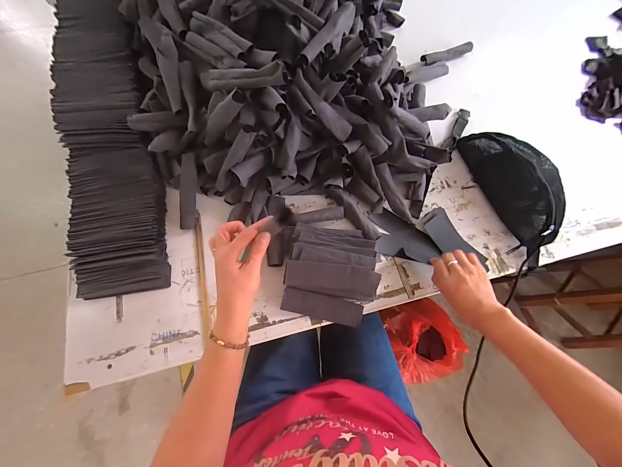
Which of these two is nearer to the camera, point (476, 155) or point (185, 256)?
point (185, 256)

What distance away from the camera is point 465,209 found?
58.2 centimetres

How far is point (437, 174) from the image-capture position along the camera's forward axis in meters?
0.60

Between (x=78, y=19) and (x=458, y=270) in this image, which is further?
(x=78, y=19)

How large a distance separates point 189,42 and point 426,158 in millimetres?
514

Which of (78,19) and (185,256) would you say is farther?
(78,19)

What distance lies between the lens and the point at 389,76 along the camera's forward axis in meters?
0.54

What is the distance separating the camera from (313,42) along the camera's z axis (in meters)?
0.46

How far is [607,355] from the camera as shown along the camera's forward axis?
1139 millimetres

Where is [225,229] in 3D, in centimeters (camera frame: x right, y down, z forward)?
(-12.6, -0.5, 38.4)

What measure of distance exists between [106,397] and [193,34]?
136.7cm

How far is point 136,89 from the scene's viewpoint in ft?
1.77

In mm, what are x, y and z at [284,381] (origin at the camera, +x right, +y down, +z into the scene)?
(-50, 285, 504)

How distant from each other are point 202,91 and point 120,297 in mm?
426

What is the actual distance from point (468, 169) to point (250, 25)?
55.5cm

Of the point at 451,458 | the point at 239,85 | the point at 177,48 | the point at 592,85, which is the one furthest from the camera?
the point at 451,458

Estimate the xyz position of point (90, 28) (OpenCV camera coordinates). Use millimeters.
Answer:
(-515, -479, 611)

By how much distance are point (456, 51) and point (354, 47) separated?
17.75 inches

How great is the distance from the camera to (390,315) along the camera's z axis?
1.04m

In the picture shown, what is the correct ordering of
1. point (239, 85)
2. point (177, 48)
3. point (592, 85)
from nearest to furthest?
1. point (239, 85)
2. point (177, 48)
3. point (592, 85)

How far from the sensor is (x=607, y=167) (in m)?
0.67

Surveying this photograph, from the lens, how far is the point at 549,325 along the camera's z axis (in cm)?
127.1

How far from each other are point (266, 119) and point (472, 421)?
1.43 meters
